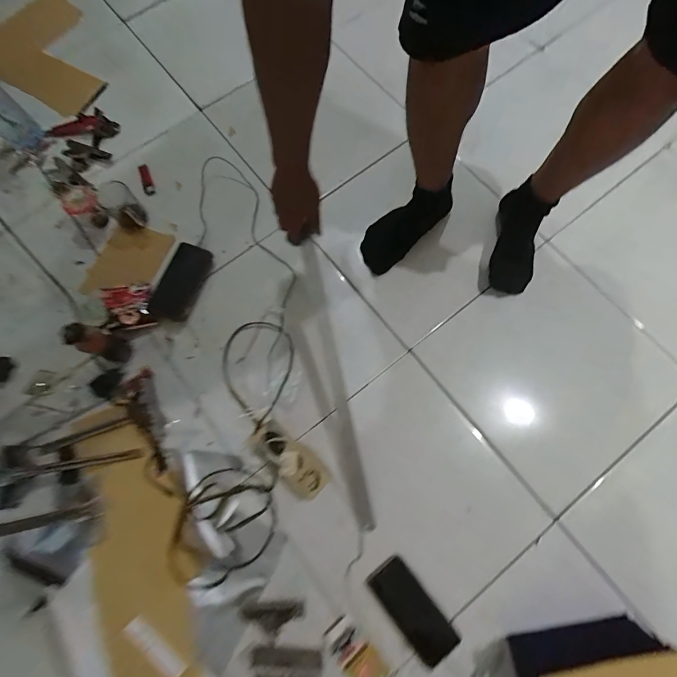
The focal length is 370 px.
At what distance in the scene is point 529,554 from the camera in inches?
25.66

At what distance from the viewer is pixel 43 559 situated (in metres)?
0.66

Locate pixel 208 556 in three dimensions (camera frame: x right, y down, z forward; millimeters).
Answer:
(-233, 392, 662)

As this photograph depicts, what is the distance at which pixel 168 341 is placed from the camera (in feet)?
2.52

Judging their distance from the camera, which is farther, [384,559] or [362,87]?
[362,87]

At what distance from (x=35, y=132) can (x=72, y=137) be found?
0.07 metres

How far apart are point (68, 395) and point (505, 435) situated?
90.9cm

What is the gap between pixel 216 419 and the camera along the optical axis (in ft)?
2.40

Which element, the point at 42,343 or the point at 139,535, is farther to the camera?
the point at 42,343

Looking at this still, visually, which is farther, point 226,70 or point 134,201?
point 226,70

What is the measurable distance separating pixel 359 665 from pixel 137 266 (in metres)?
0.89

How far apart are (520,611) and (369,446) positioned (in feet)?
1.22

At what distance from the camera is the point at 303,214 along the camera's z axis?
619 mm

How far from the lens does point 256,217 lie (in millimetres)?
845

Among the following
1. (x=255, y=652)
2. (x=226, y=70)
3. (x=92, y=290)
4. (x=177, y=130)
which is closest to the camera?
(x=255, y=652)

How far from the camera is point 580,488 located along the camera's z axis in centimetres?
68.6

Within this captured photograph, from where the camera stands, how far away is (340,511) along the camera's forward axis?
65.9cm

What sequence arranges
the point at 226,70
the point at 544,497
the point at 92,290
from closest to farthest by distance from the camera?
the point at 544,497 → the point at 92,290 → the point at 226,70

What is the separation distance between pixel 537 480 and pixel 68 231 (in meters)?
1.12

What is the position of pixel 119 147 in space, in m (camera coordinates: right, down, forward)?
(-0.544, -0.474, 0.912)

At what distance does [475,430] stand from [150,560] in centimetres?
65.1

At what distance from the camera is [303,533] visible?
657 mm

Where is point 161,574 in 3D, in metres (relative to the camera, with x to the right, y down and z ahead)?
(-0.312, 0.417, 0.647)
